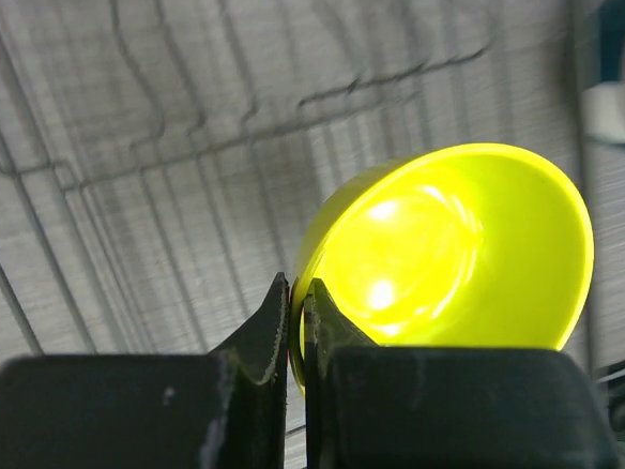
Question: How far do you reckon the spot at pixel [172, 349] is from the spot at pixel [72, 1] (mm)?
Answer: Just about 203 millimetres.

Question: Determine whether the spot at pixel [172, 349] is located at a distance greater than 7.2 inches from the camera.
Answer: yes

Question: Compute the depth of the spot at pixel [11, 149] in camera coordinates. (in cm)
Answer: Roughly 21.7 centimetres.

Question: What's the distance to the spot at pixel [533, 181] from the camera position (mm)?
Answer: 142 millimetres from the camera.

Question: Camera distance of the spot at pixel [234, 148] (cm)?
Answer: 24.9 centimetres, roughly.

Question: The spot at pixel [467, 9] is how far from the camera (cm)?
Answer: The spot at pixel [467, 9] sits about 26.8 centimetres away.

